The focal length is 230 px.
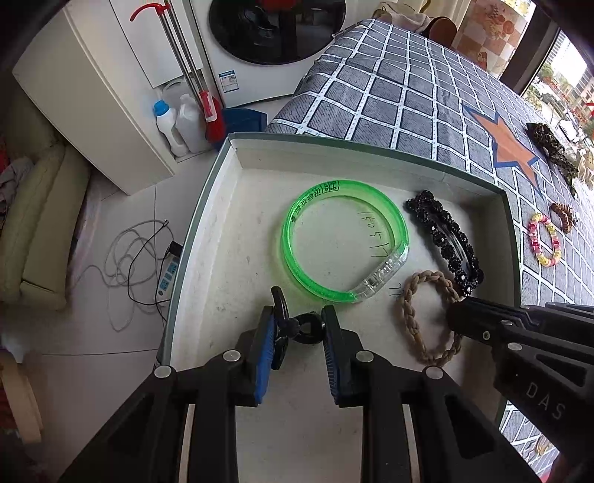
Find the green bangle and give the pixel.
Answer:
[345, 238]

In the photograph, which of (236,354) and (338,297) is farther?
(338,297)

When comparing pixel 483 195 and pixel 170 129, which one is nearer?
pixel 483 195

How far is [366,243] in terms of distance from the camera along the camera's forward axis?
143mm

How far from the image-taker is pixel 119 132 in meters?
0.51

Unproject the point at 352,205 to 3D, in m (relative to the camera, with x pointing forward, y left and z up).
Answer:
(0.150, -0.036, 0.032)

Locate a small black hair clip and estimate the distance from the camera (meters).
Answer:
[293, 327], 0.113 meters

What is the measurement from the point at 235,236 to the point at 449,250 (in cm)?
14.5

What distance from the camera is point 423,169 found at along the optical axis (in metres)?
0.13

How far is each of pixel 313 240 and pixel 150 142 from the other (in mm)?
840

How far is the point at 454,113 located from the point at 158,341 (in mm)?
957

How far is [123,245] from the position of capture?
29.76 inches

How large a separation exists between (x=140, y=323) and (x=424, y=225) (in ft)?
2.96

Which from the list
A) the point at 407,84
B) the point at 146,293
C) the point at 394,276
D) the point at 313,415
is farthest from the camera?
the point at 146,293

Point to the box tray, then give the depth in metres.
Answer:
(230, 230), 0.150 metres

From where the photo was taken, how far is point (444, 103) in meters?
0.19

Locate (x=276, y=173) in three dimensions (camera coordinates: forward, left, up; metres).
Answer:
(0.160, 0.017, 0.059)

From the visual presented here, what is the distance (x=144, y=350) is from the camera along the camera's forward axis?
0.65 metres

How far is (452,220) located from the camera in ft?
0.46

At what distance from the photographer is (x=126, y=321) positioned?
67.2 cm
